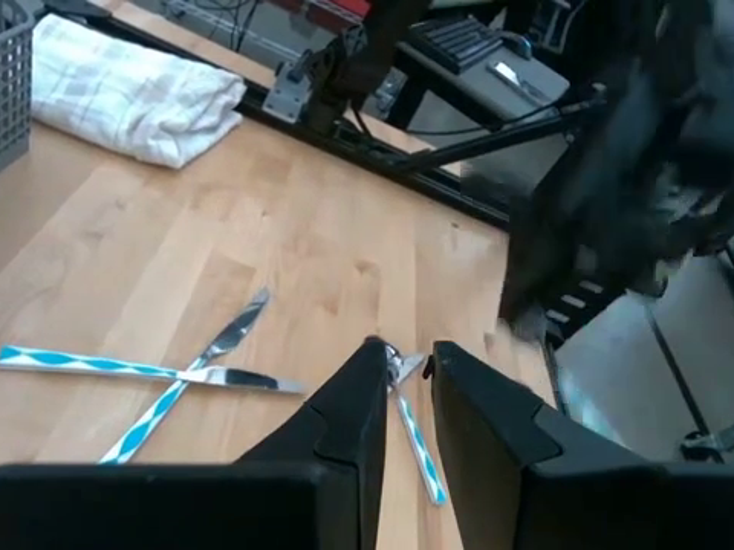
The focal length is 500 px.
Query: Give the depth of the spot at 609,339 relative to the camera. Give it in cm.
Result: 240.6
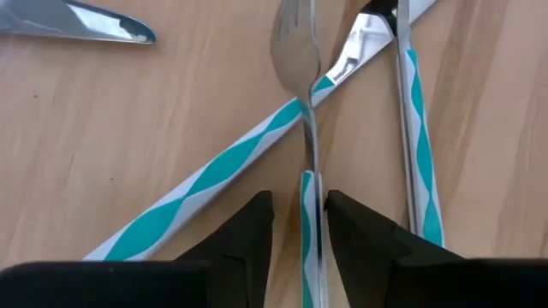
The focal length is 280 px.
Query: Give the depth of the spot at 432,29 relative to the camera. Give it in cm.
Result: 10.0
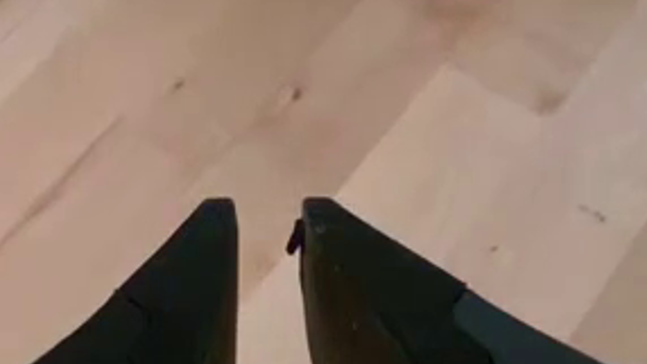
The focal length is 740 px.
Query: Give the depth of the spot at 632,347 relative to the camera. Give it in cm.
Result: 26.4
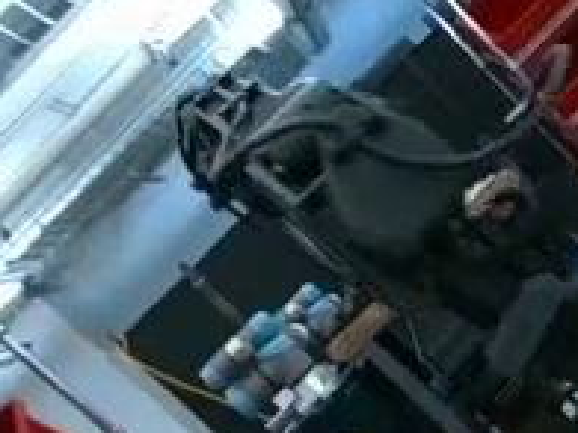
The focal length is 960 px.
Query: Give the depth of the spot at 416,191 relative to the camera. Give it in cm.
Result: 48.7
